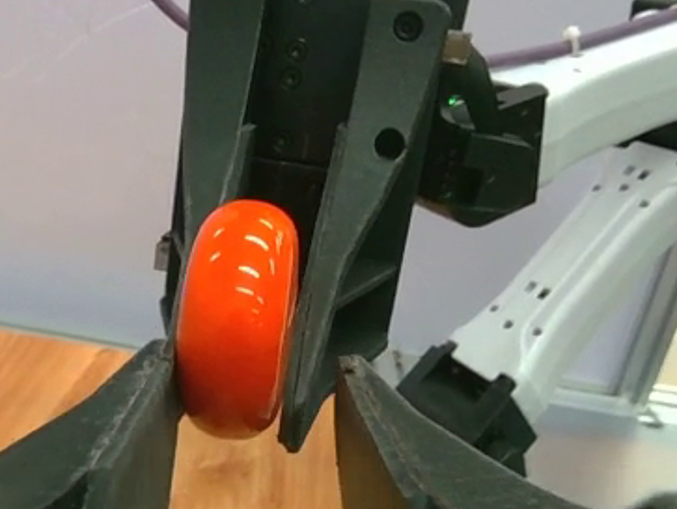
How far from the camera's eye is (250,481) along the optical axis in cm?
56.2

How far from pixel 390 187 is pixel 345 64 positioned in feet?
0.147

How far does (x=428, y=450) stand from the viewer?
0.093m

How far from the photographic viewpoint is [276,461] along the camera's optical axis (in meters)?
0.592

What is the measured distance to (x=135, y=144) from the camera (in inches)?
29.05

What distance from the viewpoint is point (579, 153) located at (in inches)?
15.69

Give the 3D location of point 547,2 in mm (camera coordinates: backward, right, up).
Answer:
(-708, 193, 235)

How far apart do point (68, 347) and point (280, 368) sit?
0.616 m

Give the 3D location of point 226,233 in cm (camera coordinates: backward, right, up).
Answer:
(-14.2, -2.2, 0.4)

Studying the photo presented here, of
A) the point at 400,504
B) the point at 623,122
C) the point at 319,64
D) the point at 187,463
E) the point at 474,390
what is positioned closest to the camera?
the point at 400,504

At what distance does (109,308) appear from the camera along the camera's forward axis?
2.629 feet

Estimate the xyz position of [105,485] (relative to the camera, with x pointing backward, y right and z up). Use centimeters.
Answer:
(-8.3, -2.8, -2.7)

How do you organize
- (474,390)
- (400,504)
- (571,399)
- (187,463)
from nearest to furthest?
(400,504)
(474,390)
(187,463)
(571,399)

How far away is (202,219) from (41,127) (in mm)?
625

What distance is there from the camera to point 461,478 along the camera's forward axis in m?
0.083

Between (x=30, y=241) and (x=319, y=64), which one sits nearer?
(x=319, y=64)

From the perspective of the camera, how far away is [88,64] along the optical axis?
27.91 inches

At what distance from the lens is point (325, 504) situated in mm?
554

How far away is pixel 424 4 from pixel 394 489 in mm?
150

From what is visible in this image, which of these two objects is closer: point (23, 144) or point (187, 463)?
point (187, 463)

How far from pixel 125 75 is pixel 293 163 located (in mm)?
556

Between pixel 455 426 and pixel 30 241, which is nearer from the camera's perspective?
pixel 455 426

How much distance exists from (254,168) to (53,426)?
13.2 cm
